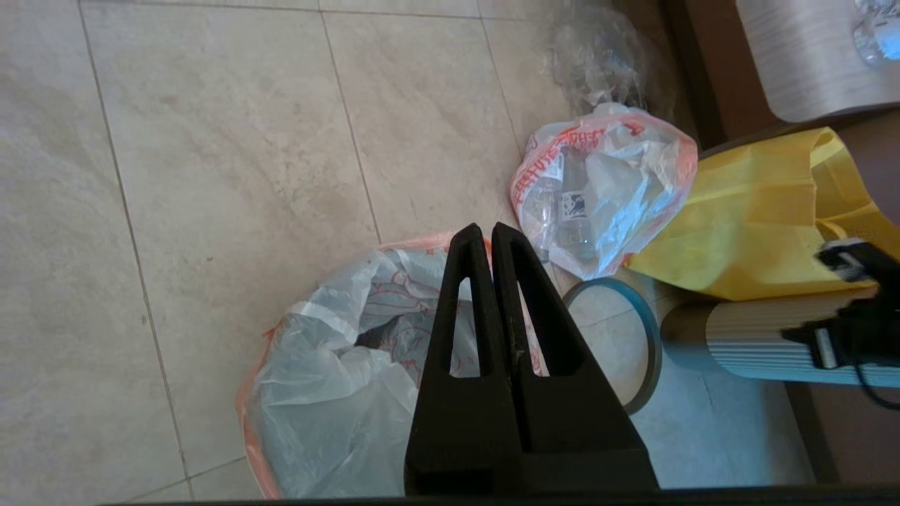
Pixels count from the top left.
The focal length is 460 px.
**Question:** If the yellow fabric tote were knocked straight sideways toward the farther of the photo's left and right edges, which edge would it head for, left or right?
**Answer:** left

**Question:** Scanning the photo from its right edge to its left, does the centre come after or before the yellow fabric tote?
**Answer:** after

